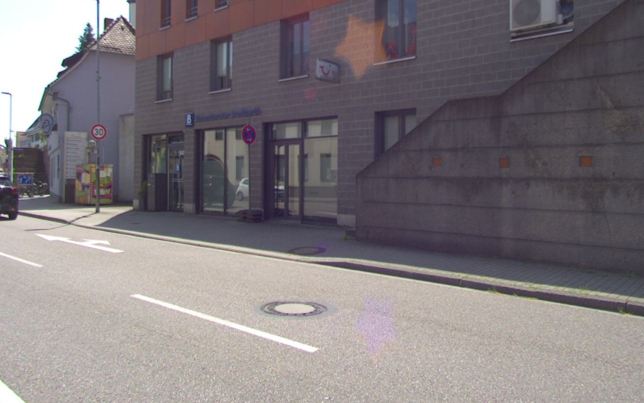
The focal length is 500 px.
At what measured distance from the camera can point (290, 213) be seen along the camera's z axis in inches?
594

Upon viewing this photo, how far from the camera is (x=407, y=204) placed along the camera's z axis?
970cm

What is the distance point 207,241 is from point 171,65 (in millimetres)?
10099

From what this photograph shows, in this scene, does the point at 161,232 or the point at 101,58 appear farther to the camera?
the point at 101,58

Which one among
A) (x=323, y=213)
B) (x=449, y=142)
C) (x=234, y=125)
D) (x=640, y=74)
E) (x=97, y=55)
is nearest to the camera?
(x=640, y=74)

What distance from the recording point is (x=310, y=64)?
45.5 ft

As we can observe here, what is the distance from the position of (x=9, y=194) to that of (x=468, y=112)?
1564 cm

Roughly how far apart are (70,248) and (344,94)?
7471 millimetres

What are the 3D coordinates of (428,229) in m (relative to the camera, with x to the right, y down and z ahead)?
(2.00, 0.50, 9.45)

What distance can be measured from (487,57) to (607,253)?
488cm

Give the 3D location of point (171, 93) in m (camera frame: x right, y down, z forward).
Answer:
(-5.85, -4.07, 18.98)

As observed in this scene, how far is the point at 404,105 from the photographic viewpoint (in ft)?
39.3

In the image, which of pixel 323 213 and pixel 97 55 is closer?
pixel 323 213

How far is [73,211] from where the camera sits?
1968cm

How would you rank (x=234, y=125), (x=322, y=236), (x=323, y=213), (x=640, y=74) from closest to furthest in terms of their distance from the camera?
(x=640, y=74) < (x=322, y=236) < (x=323, y=213) < (x=234, y=125)

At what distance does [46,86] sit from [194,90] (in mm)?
11662

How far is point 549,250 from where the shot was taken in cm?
805

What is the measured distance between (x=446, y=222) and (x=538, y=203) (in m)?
1.67

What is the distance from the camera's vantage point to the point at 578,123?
766 cm

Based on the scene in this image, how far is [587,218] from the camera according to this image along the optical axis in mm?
7699

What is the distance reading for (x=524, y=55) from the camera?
398 inches

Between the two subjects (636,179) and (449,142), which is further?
(449,142)

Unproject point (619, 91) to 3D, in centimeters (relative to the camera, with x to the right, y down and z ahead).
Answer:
(437, -158, 732)
